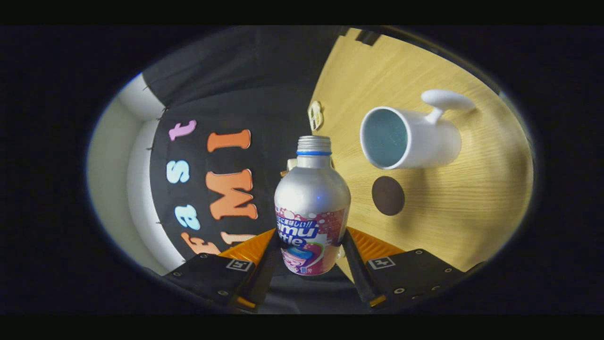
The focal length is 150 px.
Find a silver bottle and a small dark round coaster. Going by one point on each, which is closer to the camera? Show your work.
Silver bottle: pixel (311, 208), depth: about 10.1 cm
Small dark round coaster: pixel (388, 195), depth: about 24.6 cm
Depths: 10.1 < 24.6
Closer: silver bottle
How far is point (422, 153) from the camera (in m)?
0.096
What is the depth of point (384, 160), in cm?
12.7
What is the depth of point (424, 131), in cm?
8.8
